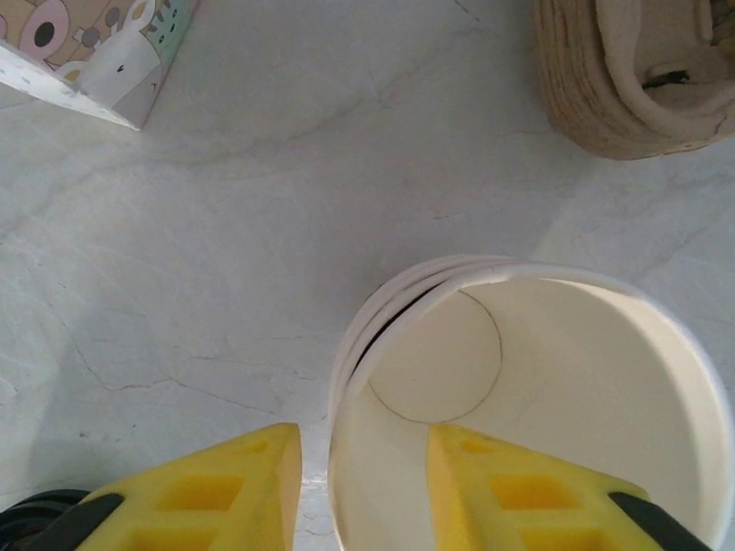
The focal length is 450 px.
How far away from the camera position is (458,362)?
0.217 metres

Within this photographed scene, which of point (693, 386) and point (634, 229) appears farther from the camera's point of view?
point (634, 229)

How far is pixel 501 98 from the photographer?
24.8cm

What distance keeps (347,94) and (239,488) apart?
0.220 meters

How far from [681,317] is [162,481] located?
0.956 ft

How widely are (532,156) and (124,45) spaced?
0.207 meters

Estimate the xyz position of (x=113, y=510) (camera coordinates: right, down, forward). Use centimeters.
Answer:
(-3.3, 3.1, 5.9)

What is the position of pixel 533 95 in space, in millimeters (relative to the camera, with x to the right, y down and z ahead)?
(96, -101, 249)

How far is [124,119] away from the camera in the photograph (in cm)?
22.1

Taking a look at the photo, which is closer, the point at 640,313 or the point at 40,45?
the point at 640,313

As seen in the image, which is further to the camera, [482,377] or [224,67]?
[224,67]

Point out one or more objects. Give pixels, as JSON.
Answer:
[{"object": "open top cup", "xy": [551, 379]}]

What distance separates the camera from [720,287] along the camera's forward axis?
26.1cm

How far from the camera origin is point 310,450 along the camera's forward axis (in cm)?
25.3

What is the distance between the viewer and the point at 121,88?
0.666ft

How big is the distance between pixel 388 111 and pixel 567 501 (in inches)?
8.64

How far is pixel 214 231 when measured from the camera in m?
0.244

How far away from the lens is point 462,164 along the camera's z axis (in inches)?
9.80
